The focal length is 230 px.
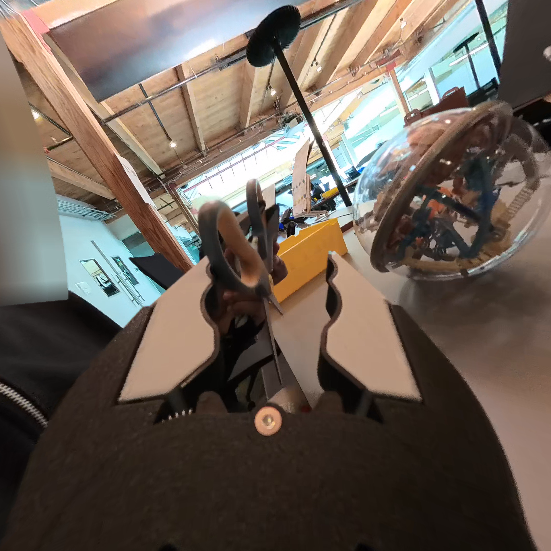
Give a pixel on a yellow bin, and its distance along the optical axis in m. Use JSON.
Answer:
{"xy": [310, 247], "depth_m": 0.590}

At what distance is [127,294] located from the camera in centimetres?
479.4

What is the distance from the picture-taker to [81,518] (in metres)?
0.039

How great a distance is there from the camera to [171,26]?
187.8cm

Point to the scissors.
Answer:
(229, 253)

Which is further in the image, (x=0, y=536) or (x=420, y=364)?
(x=0, y=536)

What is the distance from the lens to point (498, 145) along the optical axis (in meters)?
0.217

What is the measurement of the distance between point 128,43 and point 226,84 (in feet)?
9.987

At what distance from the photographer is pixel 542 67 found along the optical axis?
13.76 inches

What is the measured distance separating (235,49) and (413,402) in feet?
15.905

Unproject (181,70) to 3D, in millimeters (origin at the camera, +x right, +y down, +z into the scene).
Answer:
(-1320, -2876, 3238)

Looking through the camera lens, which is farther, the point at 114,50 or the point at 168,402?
the point at 114,50

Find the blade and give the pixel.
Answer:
[273,343]

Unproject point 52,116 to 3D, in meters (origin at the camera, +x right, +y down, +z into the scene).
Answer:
(-2.849, -2.022, 2.948)

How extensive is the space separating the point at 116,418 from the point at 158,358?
0.057 ft

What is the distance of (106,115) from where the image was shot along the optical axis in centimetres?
310.6

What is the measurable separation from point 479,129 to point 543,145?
2.63 inches

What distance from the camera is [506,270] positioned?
27.0 centimetres

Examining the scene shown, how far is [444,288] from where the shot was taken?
0.300m

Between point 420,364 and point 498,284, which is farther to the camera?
point 498,284
